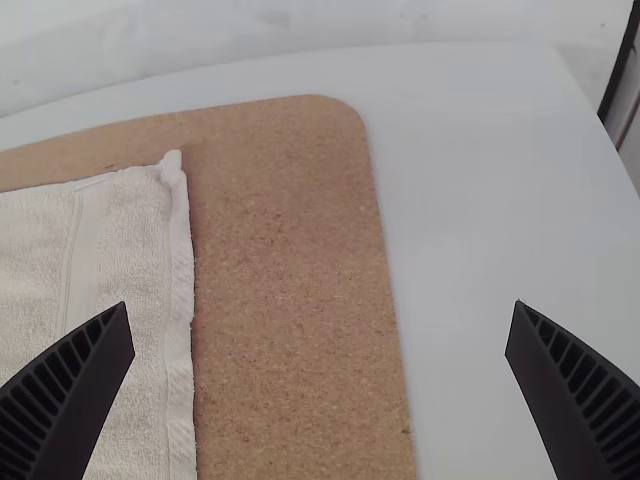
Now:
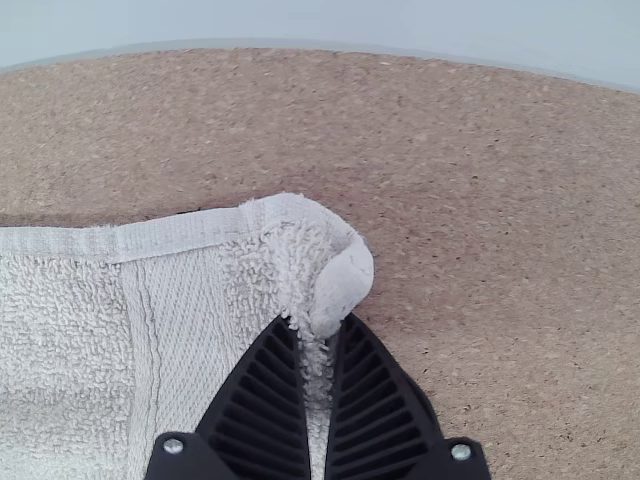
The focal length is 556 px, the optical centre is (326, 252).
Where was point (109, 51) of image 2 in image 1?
[83, 127]
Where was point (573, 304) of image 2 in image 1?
[244, 168]
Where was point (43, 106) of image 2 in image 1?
[57, 146]
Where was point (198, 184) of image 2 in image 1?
[111, 158]
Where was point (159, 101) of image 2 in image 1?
[100, 138]
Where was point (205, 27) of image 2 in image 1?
[117, 114]
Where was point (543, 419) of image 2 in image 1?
[231, 207]
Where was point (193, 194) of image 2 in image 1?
[109, 161]
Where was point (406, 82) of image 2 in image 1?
[183, 116]
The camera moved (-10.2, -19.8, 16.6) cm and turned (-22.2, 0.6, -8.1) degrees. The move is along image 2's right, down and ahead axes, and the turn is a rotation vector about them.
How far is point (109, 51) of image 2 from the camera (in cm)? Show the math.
Same point in image 1: (83, 127)
Lens distortion: too large to triangulate
Estimated depth ≈ 14.3 cm
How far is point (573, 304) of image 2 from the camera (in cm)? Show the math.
Same point in image 1: (244, 168)
Lens distortion: too large to triangulate
Estimated depth ≈ 12.9 cm
